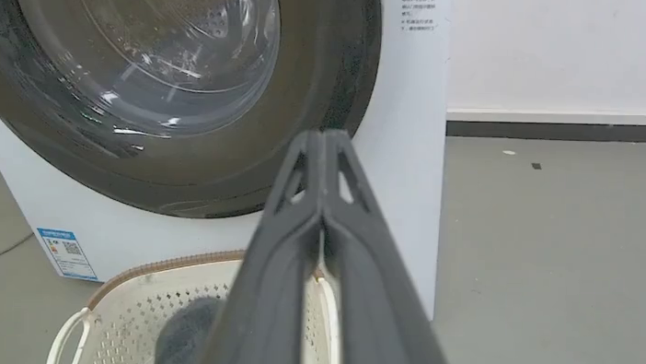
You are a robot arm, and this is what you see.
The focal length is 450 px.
Question: Check whether the distance from the camera to point (x=107, y=231) exceeds 40 cm. Answer yes or no.
Answer: yes

Question: Check whether the distance from the camera to point (x=476, y=28) exceeds 52 cm. Answer yes or no.
Answer: yes

Question: Check whether the distance from the camera to point (x=370, y=7) exceeds 20 cm. Answer yes or no.
Answer: yes

Question: Check whether the distance from the camera to point (x=271, y=164) exceeds 90 cm. Answer yes or no.
Answer: no

Question: Check whether the distance from the camera to point (x=62, y=149) exceeds 22 cm. Answer yes or no.
Answer: yes

Question: Check whether the distance from the camera to point (x=502, y=306) exceeds 40 cm. Answer yes or no.
Answer: yes

Question: is point (x=325, y=8) closer than 70 cm to the camera
Answer yes or no.
Answer: yes

Question: how far apart point (x=271, y=164) and point (x=370, y=7)
(Unit: centimetres)
Answer: Just about 20.4 cm.

